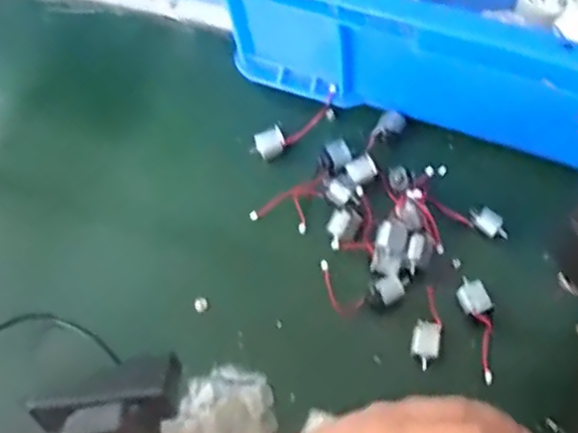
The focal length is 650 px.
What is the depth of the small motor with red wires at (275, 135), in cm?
48.7
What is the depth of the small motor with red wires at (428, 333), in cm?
42.0
